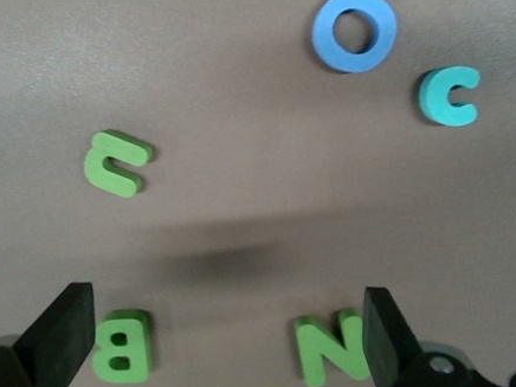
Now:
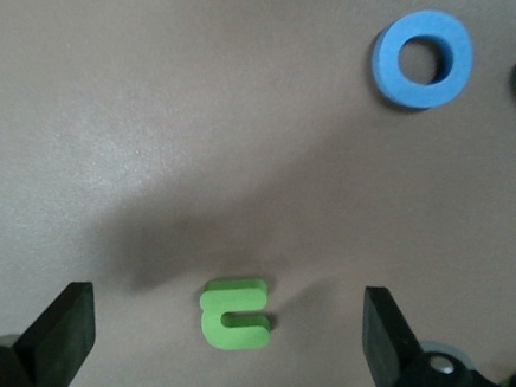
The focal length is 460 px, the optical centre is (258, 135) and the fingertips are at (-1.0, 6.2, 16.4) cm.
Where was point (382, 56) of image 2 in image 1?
[322, 18]
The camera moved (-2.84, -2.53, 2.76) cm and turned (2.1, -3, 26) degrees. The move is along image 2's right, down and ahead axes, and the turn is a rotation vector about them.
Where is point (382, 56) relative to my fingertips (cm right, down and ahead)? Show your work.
In image 1: (322, 18)
Lens distortion: small
Corrected for the turn = (322, 18) rotated by (-2.1, 3, -26) degrees = (291, 13)
Disparity in x = 291 − 382 = -91 px
Pixels from centre = 291 − 258 = 33 px
Depth = (focal length × move right − pixels from centre × move ahead) ÷ disparity = (460 × (-2.84) − 33 × 2.76) ÷ (-91) = (-1306.4 − 91.08) ÷ (-91) = -1397.48 ÷ (-91) = 15.4 cm
Right of the camera = (x − centre x) × depth ÷ focal length = (382 − 258) × 15.4 ÷ 460 = 4.2 cm
Down from the camera = (y − centre y) × depth ÷ focal length = (56 − 135) × 15.4 ÷ 460 = -2.6 cm
From the fingertips = (right, down, depth) − fingertips = (4.2, -2.6, 15.4) − (-1.0, 6.2, 16.4) = (5.2, -8.8, -1.0) cm
Would the fingertips close on that exact spot? no
